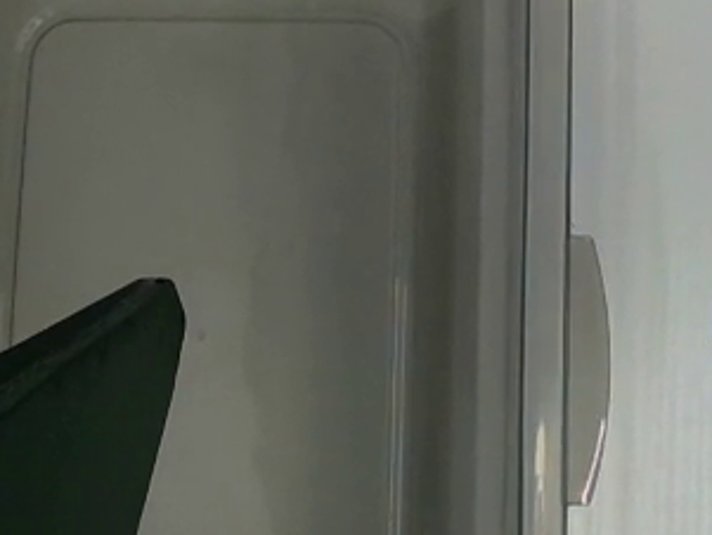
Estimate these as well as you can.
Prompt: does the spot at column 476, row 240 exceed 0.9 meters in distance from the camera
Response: no

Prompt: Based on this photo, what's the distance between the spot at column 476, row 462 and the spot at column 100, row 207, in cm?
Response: Around 20.3 centimeters.

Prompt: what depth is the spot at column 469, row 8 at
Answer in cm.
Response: Estimated at 40.4 centimeters.

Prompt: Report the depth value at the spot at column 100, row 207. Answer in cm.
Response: 42.9 centimeters.

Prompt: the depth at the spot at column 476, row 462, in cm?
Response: 40.0 centimeters from the camera.

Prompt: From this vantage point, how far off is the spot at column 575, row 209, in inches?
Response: Around 15.6 inches.

